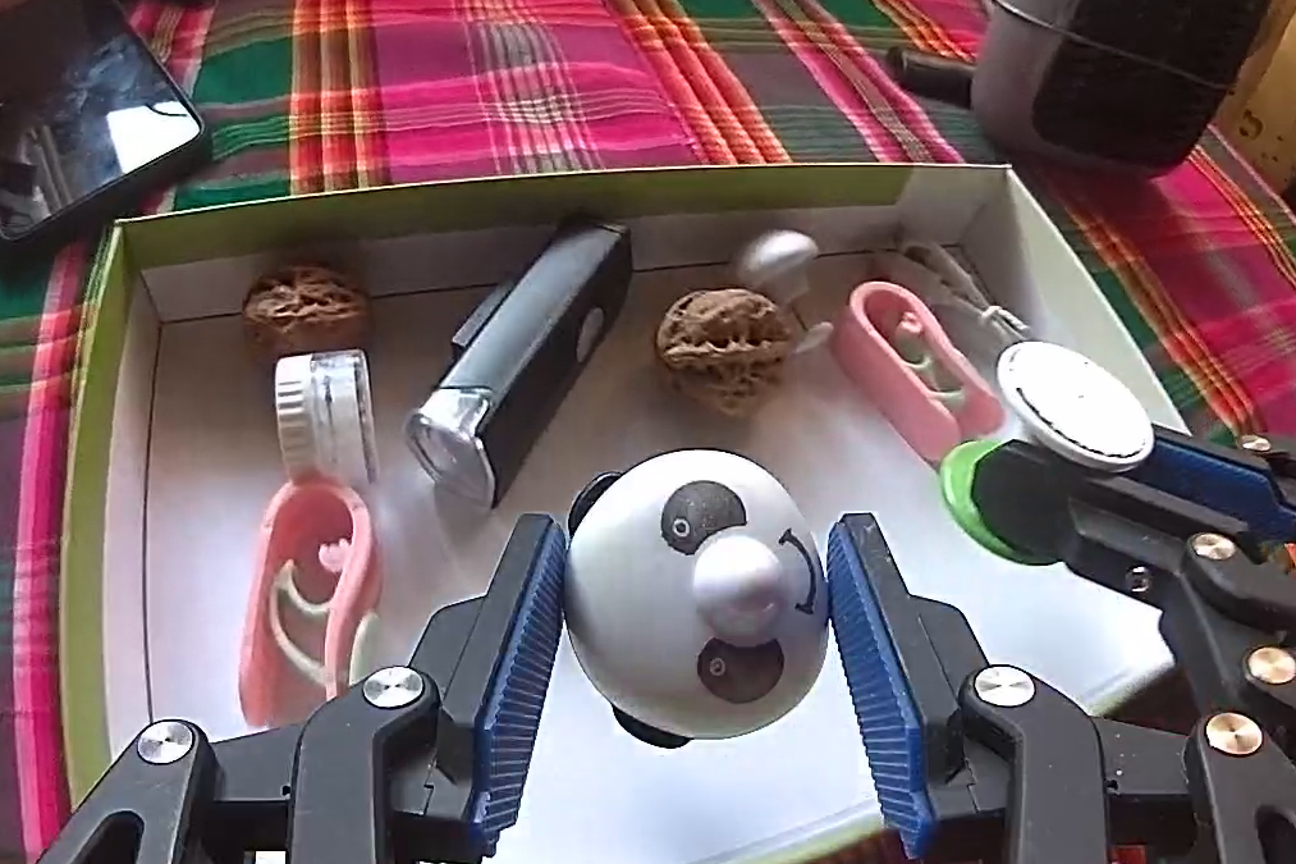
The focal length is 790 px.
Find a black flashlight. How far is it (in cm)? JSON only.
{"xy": [529, 357], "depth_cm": 15.3}
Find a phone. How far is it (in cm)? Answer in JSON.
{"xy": [74, 108], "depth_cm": 19.2}
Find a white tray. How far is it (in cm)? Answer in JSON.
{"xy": [113, 389], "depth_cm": 12.8}
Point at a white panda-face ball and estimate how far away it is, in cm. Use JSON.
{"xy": [695, 594], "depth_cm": 10.7}
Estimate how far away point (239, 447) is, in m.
0.152
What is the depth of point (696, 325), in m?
0.171
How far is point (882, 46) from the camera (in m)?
0.338
